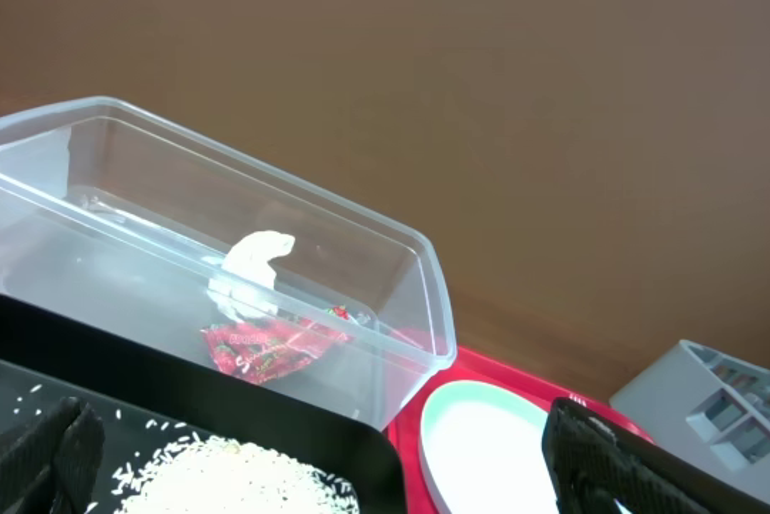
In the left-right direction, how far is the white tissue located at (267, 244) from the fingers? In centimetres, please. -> left 4.6 cm
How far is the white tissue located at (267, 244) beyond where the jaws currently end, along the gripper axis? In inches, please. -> 10.9 in
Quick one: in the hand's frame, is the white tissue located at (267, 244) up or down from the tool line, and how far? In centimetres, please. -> down 8.5 cm
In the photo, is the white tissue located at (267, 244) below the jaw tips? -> no
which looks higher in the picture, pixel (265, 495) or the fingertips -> the fingertips
